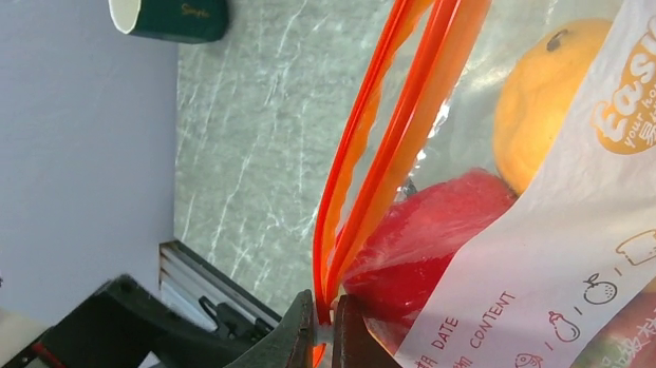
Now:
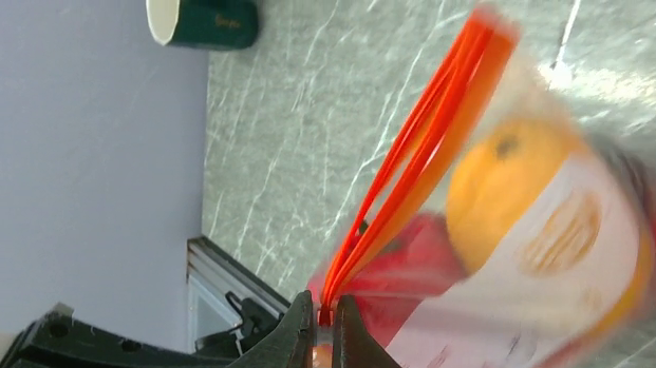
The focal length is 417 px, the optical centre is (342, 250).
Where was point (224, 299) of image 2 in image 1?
[198, 305]
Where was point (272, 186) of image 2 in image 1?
[245, 184]
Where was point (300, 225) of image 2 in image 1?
[276, 224]
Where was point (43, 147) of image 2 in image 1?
out of view
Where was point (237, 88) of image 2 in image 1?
[207, 82]
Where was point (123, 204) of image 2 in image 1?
[88, 206]
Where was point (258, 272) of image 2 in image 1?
[233, 275]
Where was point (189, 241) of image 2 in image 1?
[161, 246]
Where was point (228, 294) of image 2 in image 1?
[202, 299]
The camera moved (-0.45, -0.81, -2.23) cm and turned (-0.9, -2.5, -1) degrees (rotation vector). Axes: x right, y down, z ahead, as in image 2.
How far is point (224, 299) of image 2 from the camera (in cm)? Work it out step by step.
Match in image 1: (198, 305)
Lens distortion: small
With the camera's turn undone = (198, 305) rotated by (0.9, 2.5, 1) degrees = (217, 295)
Parallax in x = 217 - 224 = -7 px, too small to triangulate
Depth ~ 70.6 cm
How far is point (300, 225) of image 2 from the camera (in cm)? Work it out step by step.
Match in image 1: (276, 224)
Lens distortion: small
With the camera's turn undone = (276, 224) rotated by (0.9, 2.5, 1) degrees = (295, 217)
Parallax in y = 217 - 225 = -8 px, too small to triangulate
Depth ~ 53.5 cm
